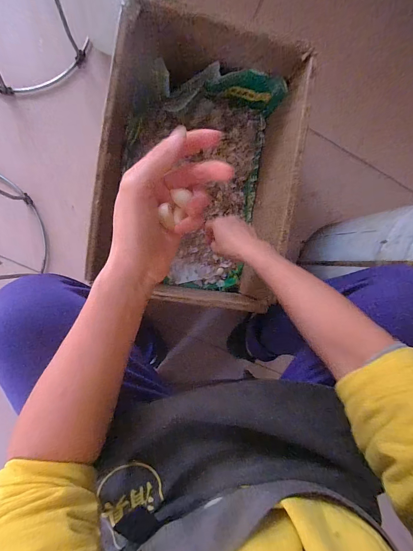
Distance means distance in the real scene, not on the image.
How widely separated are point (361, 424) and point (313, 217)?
2.469 feet

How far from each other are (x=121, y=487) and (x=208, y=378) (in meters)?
0.43

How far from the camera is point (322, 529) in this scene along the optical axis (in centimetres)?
18.9

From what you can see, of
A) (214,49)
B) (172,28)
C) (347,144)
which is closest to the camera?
(172,28)

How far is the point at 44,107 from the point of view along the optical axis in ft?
2.10

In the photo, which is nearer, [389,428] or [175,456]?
[389,428]

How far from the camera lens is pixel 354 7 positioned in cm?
76.8

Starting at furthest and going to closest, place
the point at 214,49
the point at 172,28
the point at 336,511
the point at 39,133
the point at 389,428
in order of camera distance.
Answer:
the point at 39,133 > the point at 214,49 > the point at 172,28 > the point at 389,428 > the point at 336,511

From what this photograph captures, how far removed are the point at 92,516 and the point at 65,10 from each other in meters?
0.83

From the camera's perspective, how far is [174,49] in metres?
0.53

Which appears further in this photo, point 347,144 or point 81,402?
point 347,144

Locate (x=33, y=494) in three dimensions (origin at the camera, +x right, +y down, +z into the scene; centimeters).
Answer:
(-13.4, 17.0, 20.8)

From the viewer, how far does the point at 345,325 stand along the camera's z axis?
32.8 centimetres

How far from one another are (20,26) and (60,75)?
0.12 m

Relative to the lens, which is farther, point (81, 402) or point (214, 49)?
point (214, 49)

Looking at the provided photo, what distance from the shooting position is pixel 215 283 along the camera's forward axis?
2.247 feet

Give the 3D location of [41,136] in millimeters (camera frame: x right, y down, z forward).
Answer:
(-382, -318, 647)

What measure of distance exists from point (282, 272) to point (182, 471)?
264 millimetres

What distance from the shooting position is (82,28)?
23.90 inches

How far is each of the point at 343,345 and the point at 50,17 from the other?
2.811ft

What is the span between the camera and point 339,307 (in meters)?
0.34

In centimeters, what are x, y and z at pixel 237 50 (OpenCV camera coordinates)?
(5.7, -42.1, 56.0)

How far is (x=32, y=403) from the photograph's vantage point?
234 millimetres
